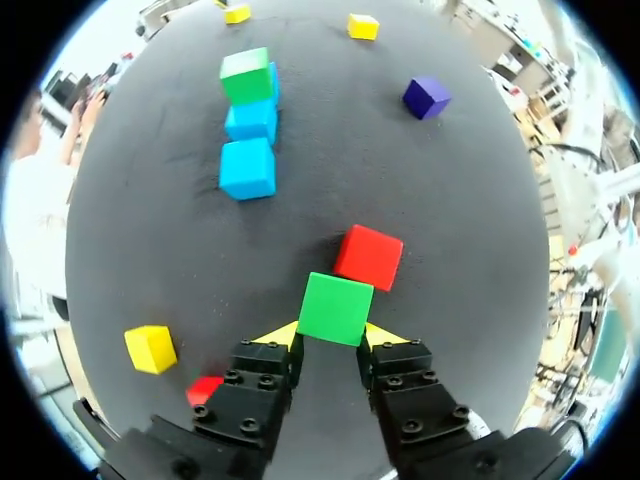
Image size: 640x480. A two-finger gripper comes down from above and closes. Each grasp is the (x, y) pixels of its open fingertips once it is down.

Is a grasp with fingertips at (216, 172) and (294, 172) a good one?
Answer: Yes

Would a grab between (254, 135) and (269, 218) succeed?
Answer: No

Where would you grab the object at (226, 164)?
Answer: [[218, 180], [291, 170]]

